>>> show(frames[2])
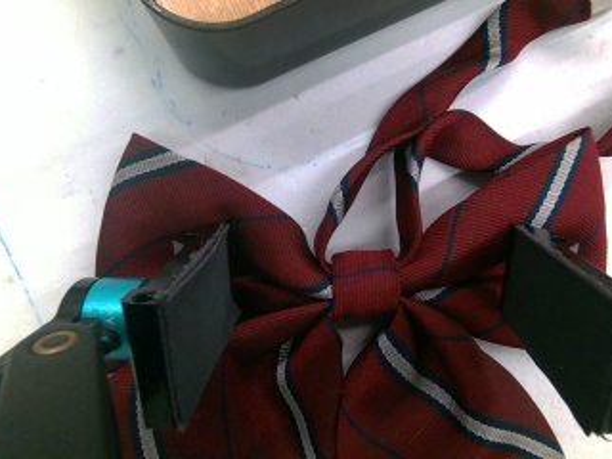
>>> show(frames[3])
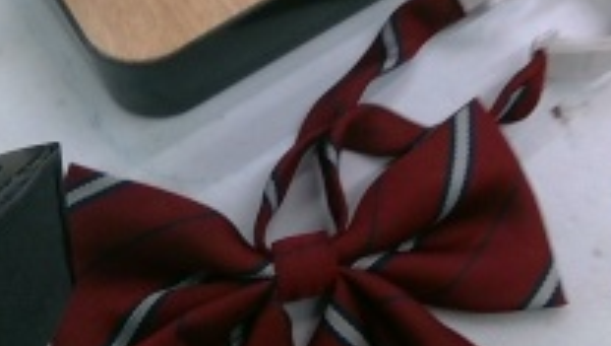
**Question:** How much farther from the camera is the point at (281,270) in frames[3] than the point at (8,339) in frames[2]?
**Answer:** 2.0 inches.

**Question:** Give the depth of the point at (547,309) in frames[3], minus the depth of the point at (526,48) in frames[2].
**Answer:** 2.1 inches.

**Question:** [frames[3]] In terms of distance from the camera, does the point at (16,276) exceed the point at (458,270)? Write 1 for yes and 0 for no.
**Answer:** 0

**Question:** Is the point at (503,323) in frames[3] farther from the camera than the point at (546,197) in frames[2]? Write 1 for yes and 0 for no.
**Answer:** 1

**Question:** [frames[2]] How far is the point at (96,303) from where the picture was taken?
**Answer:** 2.8 inches.

